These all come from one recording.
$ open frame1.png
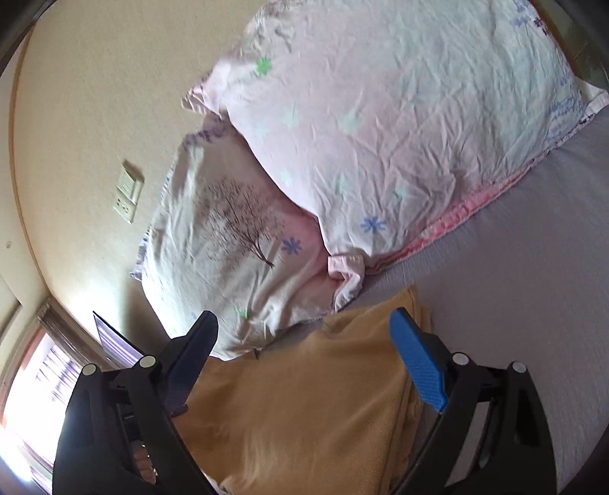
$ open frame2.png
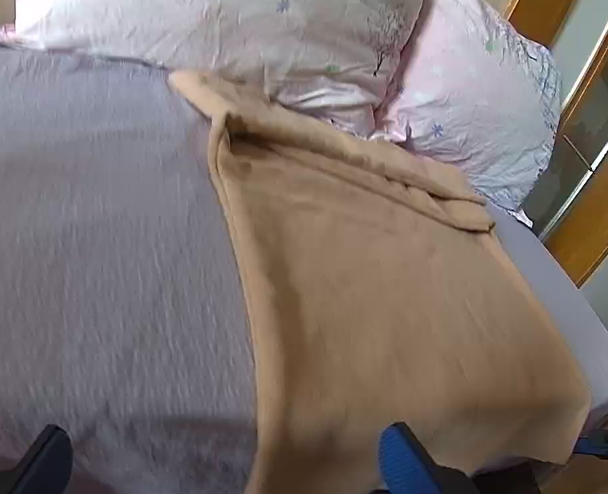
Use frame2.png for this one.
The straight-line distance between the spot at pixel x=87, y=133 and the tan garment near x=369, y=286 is 213mm.
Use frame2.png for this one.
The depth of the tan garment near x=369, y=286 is 249mm.
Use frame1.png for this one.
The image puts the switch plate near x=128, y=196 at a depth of 473mm.
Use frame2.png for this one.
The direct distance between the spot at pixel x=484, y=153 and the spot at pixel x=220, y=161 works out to 605mm.
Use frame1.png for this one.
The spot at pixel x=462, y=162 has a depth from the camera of 166mm.
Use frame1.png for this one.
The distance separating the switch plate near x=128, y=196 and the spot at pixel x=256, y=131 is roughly 469mm.
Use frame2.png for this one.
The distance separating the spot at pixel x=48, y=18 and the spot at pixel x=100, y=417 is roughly 471mm.
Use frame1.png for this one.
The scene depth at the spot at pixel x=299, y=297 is 313mm.
